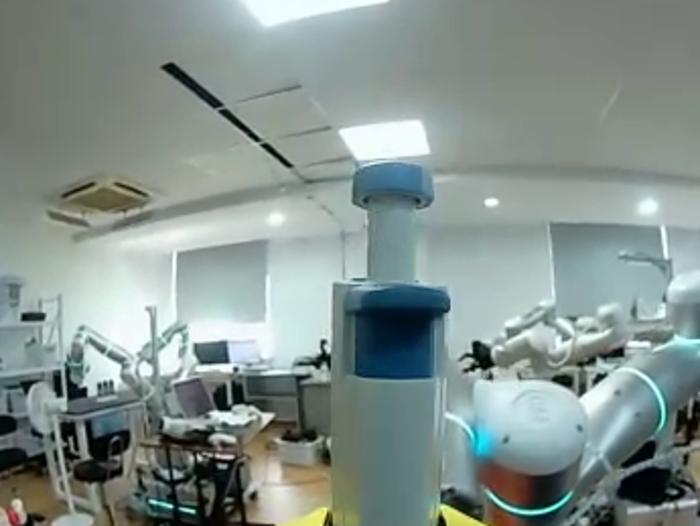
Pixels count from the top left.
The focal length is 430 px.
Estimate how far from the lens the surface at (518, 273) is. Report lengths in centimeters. The camera is 497.2cm from the surface at (518, 273).
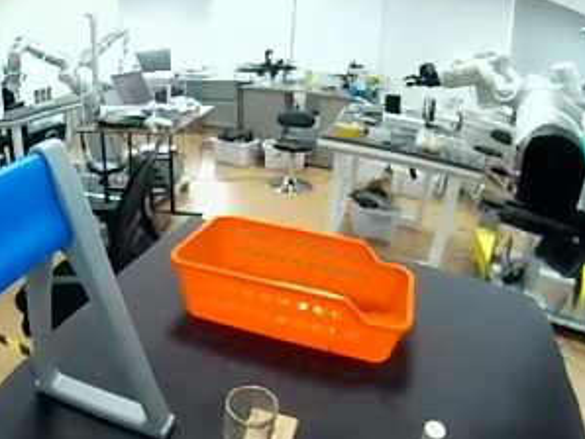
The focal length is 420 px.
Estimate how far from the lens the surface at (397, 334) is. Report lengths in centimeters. The camera is 44.1cm from the surface at (397, 334).
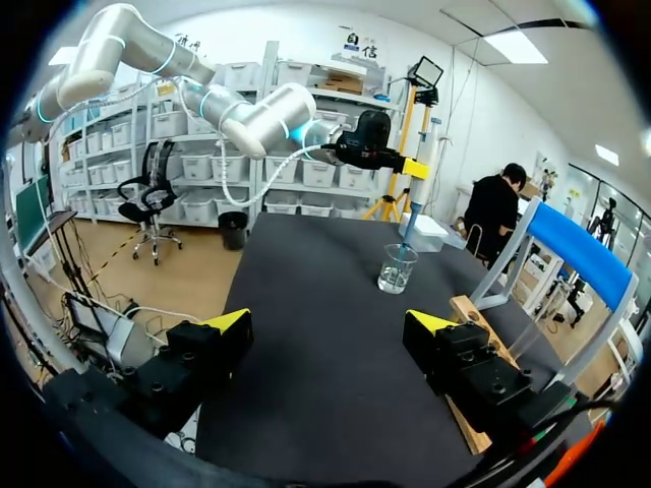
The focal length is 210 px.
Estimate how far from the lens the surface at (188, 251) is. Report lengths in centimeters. The camera is 159.4cm from the surface at (188, 251).
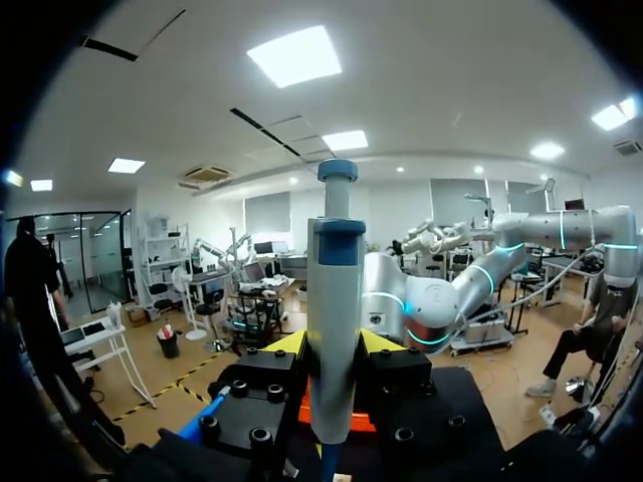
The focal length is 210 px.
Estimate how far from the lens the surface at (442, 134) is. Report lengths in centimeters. The camera is 240.9cm from the surface at (442, 134).
